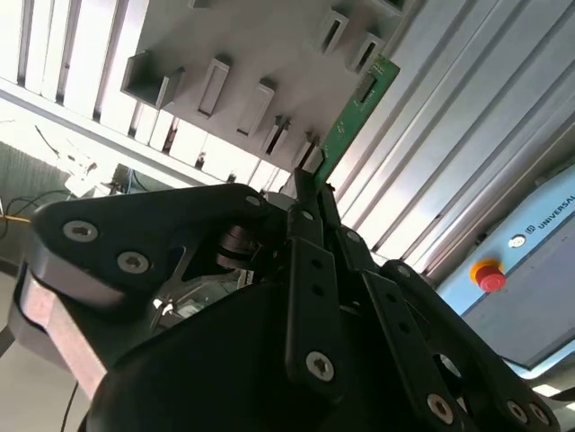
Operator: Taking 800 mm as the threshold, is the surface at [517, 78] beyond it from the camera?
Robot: No.
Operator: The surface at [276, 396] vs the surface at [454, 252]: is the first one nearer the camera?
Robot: Yes.
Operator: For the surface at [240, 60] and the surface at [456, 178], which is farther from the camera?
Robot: That's the surface at [456, 178].
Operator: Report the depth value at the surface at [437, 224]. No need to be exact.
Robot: Depth: 429 mm.
